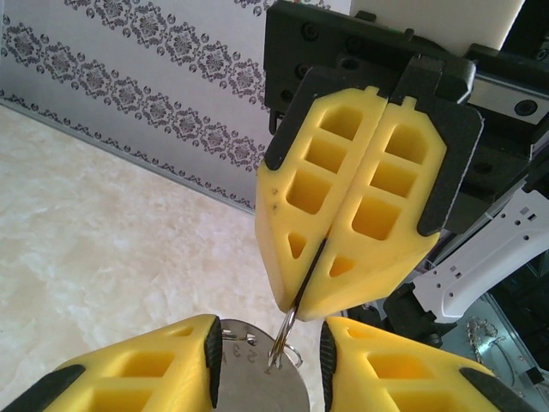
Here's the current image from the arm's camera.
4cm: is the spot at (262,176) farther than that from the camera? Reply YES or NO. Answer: YES
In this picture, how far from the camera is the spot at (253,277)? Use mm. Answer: 546mm
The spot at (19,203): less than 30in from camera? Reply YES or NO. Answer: YES
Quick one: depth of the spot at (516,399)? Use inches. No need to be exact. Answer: 2in
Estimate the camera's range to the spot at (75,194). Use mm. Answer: 486mm
